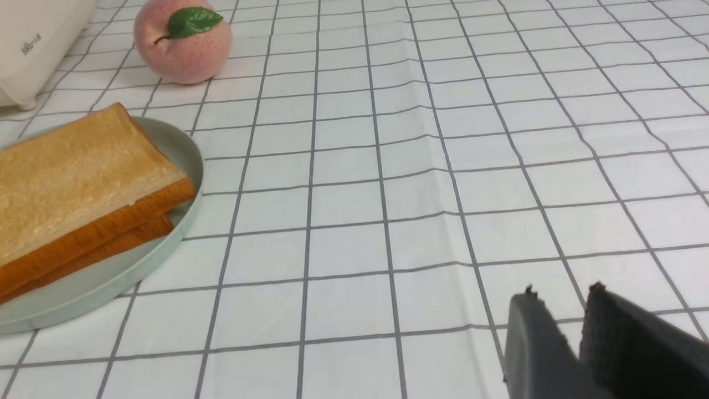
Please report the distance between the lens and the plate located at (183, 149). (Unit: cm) Around 36.8 cm.
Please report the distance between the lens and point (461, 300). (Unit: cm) Around 26.2 cm.
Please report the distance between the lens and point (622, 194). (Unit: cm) Around 30.9 cm.
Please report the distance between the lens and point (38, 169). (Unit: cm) Around 31.9 cm.
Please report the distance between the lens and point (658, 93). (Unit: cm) Around 38.6 cm.
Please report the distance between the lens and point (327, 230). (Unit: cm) Around 30.7 cm.
